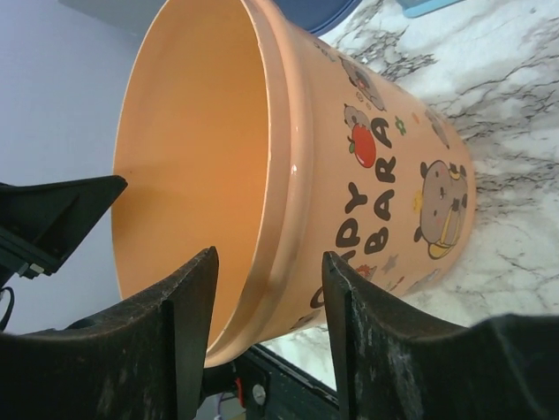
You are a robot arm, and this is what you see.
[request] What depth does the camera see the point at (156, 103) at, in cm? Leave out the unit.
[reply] 28.9
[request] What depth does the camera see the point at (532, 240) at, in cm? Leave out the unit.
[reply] 27.1
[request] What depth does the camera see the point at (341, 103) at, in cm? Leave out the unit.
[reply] 17.0
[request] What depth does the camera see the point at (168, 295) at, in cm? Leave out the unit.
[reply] 9.3
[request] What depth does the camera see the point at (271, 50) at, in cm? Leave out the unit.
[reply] 14.7
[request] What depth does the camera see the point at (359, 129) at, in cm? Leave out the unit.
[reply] 17.7
